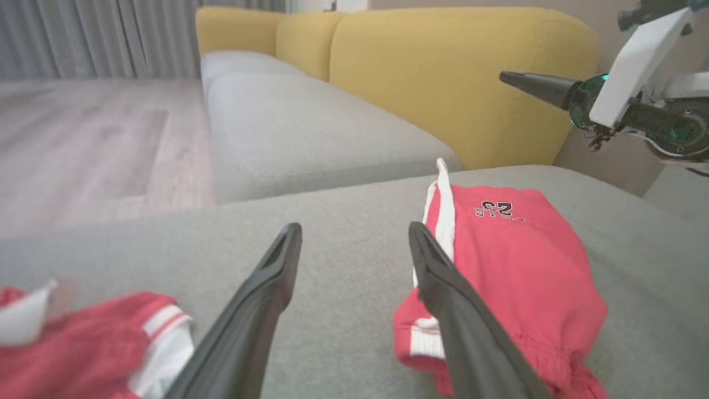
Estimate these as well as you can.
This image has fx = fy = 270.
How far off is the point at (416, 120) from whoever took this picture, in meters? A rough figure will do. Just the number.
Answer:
0.89
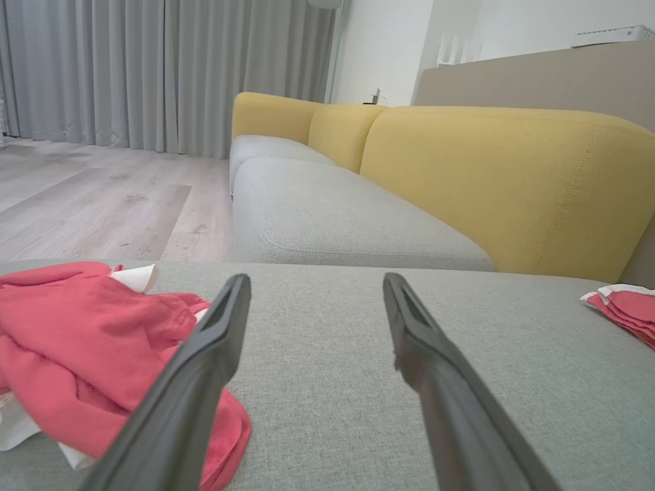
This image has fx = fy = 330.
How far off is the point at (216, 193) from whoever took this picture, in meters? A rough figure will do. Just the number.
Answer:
2.18
